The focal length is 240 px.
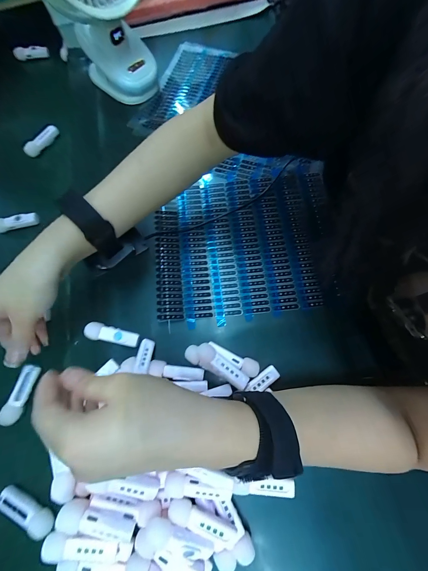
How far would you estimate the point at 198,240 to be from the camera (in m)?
0.340

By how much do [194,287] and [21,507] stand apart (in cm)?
28.9

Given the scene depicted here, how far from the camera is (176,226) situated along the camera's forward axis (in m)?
0.345

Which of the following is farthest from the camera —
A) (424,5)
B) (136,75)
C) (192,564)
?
(136,75)

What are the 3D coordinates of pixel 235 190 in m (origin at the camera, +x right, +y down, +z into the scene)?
(0.033, -0.144, 0.367)

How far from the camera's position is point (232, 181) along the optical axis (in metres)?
0.373

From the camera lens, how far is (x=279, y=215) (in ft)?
1.156

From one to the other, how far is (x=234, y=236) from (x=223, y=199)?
6.4 centimetres

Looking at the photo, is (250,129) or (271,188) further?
(271,188)

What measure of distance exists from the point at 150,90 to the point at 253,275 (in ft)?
1.223

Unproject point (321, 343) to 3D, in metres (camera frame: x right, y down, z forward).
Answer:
(0.127, 0.069, 0.287)

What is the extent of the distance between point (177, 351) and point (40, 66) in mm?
659

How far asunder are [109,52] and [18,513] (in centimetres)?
61.7

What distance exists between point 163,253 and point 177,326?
100 mm

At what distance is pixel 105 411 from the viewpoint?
0.449 ft

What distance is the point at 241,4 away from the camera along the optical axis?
507 mm

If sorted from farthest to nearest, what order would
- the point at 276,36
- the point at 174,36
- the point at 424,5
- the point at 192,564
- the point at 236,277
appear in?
the point at 174,36
the point at 236,277
the point at 192,564
the point at 276,36
the point at 424,5

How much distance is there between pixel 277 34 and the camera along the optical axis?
0.579 feet

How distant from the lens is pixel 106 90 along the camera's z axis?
43.4cm

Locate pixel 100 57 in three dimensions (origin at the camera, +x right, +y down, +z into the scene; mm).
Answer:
(-182, -365, 390)

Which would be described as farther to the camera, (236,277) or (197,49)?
(197,49)

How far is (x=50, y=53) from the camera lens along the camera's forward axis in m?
0.485

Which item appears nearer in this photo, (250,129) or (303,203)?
(250,129)
